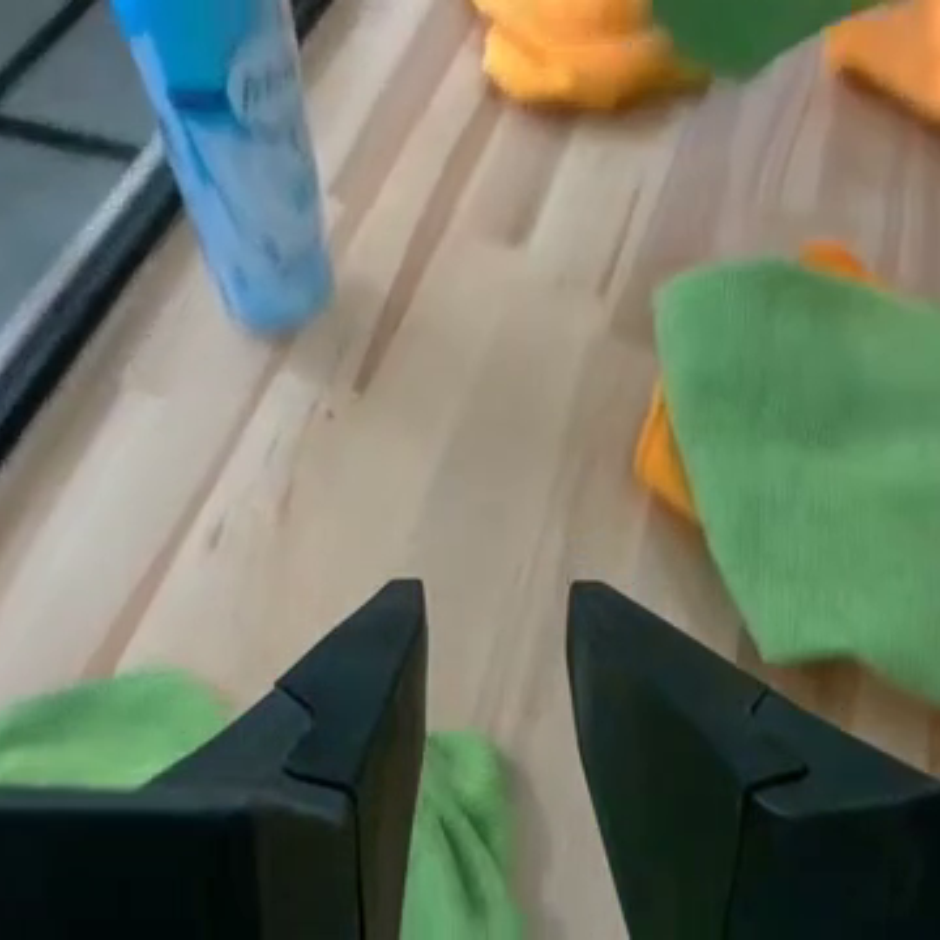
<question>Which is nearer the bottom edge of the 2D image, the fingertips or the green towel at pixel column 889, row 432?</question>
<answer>The fingertips are closer to the bottom edge than the green towel at pixel column 889, row 432.</answer>
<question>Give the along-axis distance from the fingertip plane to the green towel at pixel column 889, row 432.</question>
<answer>It's 7.8 in.</answer>
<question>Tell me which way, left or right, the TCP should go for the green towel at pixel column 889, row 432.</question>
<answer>Easy: right.</answer>
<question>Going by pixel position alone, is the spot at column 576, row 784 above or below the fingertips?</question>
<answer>In the photo, the spot at column 576, row 784 is below the fingertips.</answer>
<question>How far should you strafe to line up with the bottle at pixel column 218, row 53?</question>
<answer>About 3.3 in left, I think.</answer>
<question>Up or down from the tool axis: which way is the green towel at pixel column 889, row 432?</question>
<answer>It's down in the gripper's frame.</answer>
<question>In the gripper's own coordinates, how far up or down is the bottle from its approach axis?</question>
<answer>3.7 in up in the tool frame.</answer>
